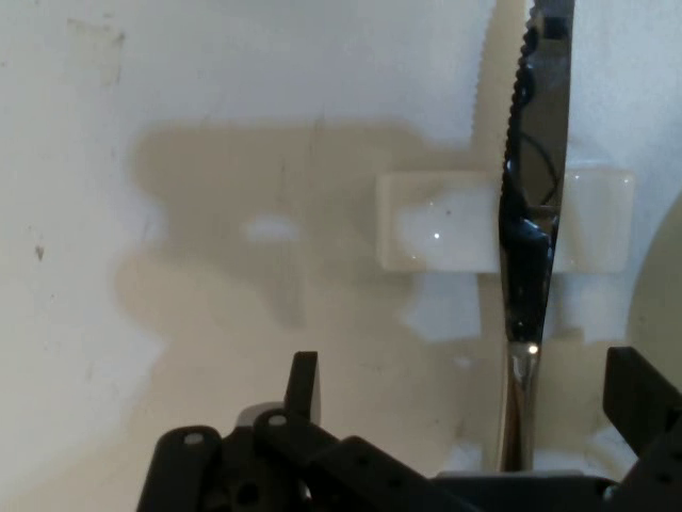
(1) Tell me the distance from the viewpoint to the spot at pixel (63, 70). In centimeters, please. Number only.
Solution: 20.8
(2) how far away is the spot at pixel (573, 321) from the camera in this shot
In centimeters, please. Number only.
Solution: 21.0
(3) Depth to the spot at pixel (412, 46), please. In centimeters, please. Number only.
Solution: 19.8
